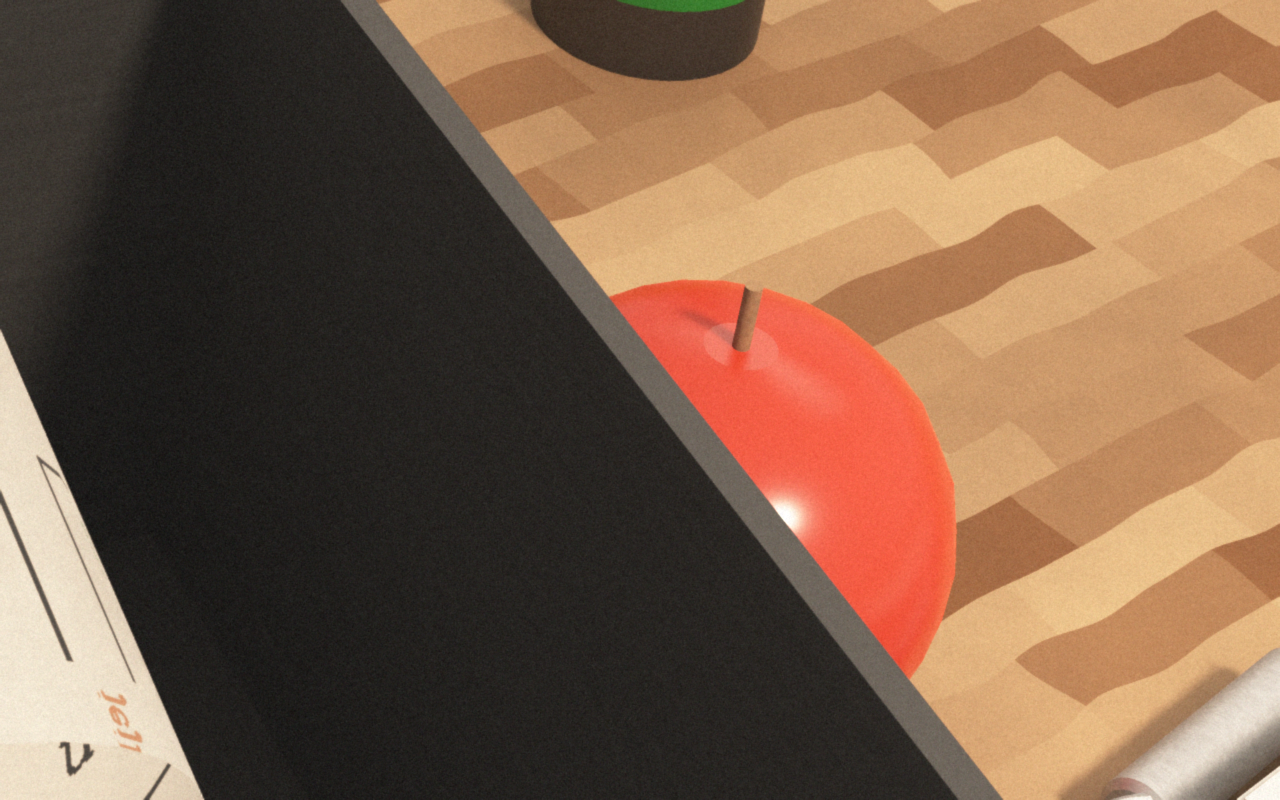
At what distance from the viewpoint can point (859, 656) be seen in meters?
0.347

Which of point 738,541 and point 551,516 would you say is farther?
point 551,516

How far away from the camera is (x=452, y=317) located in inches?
16.29

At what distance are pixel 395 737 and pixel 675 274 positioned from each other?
162 mm

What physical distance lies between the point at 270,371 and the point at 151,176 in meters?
0.034

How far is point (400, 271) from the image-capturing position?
424 mm

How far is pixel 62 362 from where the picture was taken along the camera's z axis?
493 millimetres

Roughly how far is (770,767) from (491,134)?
272 millimetres

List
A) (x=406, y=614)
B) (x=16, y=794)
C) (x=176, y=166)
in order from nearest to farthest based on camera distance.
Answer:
(x=16, y=794), (x=406, y=614), (x=176, y=166)

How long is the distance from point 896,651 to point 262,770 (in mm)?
88

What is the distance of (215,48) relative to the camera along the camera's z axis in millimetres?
463

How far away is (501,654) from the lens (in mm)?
419

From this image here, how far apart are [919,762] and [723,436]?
0.424ft

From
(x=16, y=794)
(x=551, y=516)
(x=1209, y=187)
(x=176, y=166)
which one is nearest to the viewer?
(x=16, y=794)

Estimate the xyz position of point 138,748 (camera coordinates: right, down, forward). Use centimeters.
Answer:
(-4.1, 2.9, 29.1)

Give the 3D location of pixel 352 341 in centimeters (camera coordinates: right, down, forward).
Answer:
(-3.6, -0.7, 44.1)

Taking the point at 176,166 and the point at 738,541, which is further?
the point at 176,166

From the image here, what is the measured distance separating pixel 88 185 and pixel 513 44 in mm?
181

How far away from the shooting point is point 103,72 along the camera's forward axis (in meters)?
0.465

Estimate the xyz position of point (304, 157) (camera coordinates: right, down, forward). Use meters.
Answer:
(-0.042, -0.030, 0.444)

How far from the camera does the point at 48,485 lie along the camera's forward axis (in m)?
0.306

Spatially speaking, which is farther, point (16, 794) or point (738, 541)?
point (738, 541)

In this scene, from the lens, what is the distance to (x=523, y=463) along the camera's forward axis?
0.404 meters
